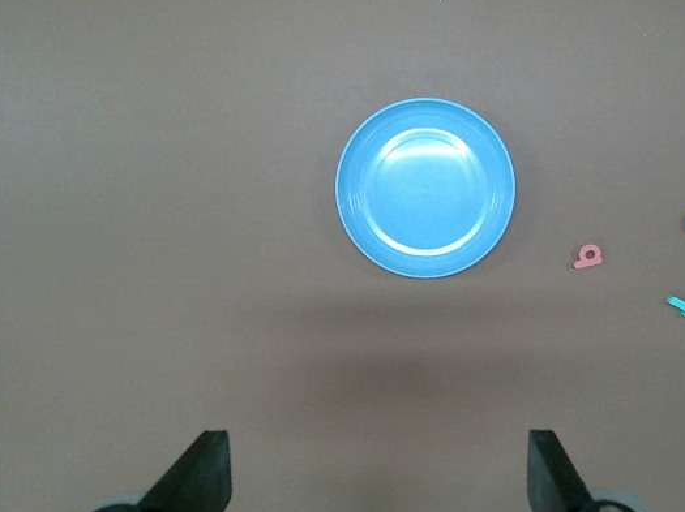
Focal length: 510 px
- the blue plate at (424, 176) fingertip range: 435 millimeters
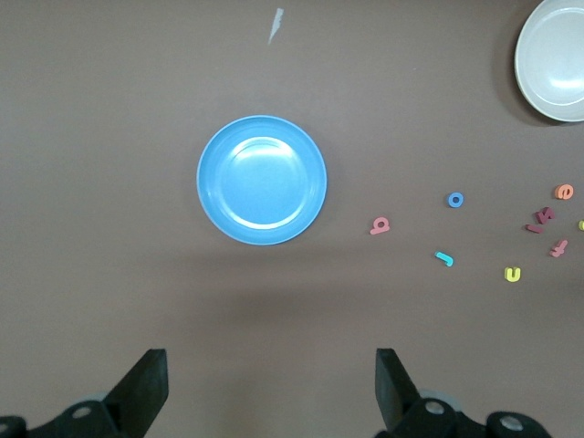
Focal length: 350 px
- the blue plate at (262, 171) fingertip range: 420 millimeters
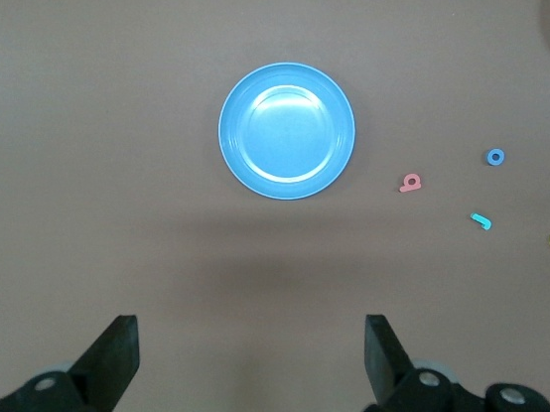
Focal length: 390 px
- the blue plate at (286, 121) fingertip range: 436 millimeters
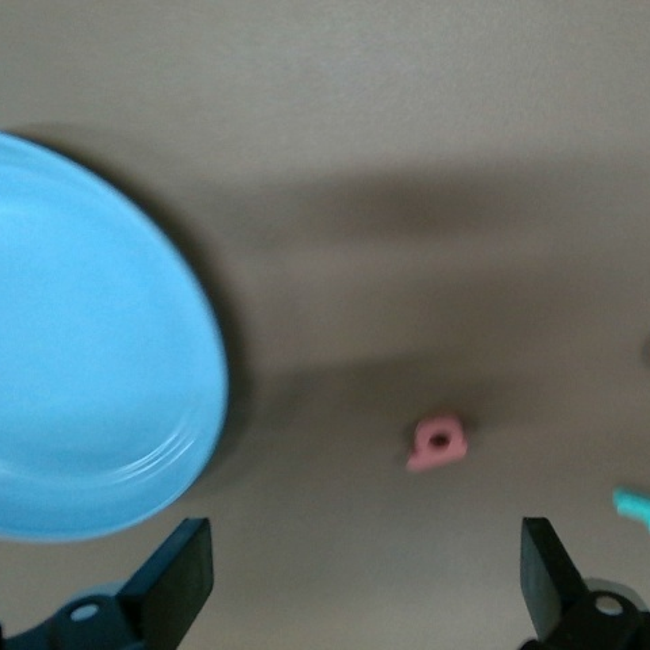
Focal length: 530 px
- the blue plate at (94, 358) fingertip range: 170 millimeters
